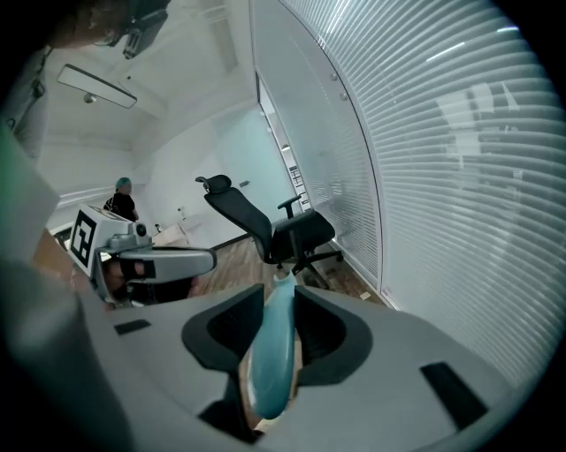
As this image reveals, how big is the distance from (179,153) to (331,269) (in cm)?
322.1

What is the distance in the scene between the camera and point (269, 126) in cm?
213.3

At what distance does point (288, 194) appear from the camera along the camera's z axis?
2.511 meters

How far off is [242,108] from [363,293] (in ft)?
10.471

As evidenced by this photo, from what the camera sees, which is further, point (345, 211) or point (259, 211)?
point (259, 211)

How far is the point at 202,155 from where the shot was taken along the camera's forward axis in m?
2.150

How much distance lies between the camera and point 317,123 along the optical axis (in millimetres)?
720

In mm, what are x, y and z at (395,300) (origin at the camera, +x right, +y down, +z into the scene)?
(640, 448, 558)

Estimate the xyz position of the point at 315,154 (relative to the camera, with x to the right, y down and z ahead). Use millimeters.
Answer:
(248, -535, 958)

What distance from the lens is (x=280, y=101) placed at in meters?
1.050

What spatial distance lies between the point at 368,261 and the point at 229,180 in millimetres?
1260

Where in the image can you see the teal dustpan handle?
(270, 353)

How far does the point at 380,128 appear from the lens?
13.63 inches

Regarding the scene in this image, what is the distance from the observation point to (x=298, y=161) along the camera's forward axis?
1.406 metres

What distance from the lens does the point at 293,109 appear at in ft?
3.027

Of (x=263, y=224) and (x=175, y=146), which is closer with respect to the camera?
(x=263, y=224)

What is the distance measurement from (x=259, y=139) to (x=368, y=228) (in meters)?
2.341

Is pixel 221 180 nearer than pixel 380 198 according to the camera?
No
